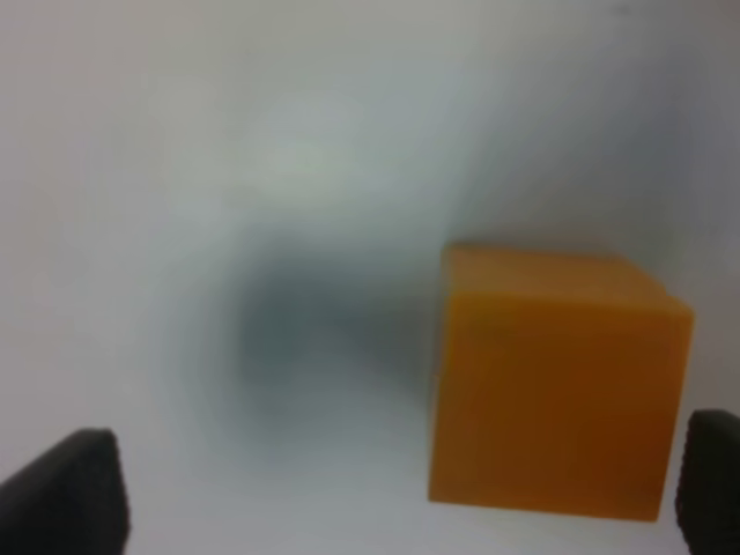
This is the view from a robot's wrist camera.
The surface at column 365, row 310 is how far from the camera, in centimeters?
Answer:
16.1 cm
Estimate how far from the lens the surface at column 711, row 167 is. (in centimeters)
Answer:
15.2 cm
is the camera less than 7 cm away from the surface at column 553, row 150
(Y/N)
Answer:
N
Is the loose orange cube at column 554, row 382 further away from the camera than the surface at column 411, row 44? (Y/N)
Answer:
N
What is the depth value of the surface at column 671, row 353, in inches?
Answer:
4.7 in
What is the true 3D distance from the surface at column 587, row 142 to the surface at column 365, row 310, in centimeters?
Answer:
6.1 cm
